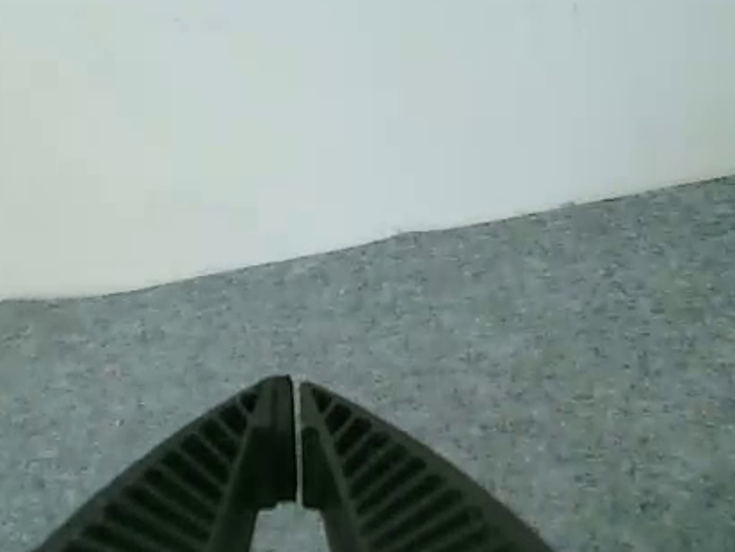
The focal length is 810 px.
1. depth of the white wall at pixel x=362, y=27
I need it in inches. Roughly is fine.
17
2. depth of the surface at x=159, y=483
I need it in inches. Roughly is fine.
4
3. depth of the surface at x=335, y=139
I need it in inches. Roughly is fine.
18
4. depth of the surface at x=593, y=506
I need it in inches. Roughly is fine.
13
